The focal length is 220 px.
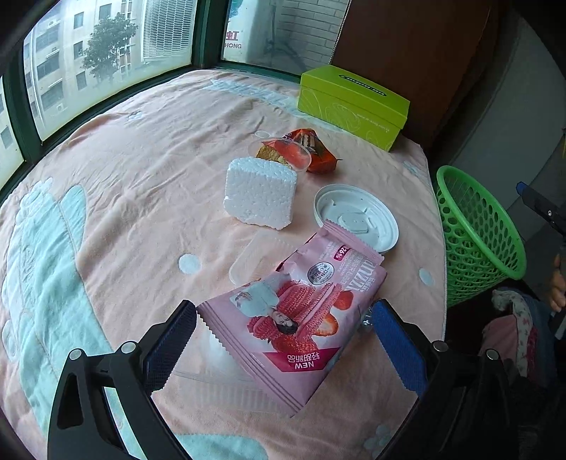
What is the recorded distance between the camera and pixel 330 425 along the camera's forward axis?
4.69 inches

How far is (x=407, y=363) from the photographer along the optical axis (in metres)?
0.066

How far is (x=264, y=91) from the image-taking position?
0.437 metres

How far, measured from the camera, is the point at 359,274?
0.137m

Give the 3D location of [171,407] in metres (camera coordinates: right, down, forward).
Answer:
(-0.081, 0.121, 0.108)

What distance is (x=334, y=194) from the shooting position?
9.36 inches

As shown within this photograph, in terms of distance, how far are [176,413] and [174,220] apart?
0.174 m

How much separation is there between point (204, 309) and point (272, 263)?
0.287 feet

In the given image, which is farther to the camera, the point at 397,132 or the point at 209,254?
the point at 397,132

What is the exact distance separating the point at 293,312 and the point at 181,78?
2.241ft

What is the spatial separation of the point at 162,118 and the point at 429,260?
0.477 metres

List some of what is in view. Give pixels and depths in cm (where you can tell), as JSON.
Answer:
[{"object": "orange wrapper", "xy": [315, 150], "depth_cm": 24.9}, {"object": "clear plastic tray", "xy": [258, 258]}, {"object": "white plastic lid", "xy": [357, 218], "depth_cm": 23.6}, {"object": "pink snack bag", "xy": [301, 311], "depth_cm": 11.9}, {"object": "lime green box", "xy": [352, 103], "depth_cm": 32.1}, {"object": "green bin", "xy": [474, 234]}]

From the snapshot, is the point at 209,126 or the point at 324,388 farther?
the point at 209,126

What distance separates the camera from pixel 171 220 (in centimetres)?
19.6

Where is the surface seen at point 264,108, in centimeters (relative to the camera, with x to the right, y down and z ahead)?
(-3.5, -26.0, 37.0)

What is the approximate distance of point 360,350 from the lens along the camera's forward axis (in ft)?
0.519

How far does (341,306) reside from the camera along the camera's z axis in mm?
119

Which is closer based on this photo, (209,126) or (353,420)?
(353,420)
